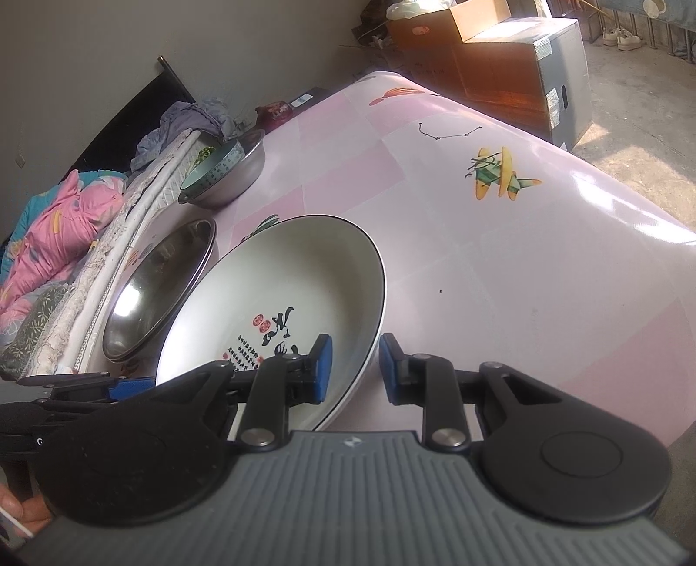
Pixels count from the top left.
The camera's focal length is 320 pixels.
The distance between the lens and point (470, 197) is 221 mm.
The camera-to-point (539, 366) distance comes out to 131 mm.
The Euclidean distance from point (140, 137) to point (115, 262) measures 1489 mm.
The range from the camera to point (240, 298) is 220 mm.
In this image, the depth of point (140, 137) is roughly 1644 mm.
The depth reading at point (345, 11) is 1491 mm.
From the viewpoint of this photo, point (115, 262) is 661 mm away.
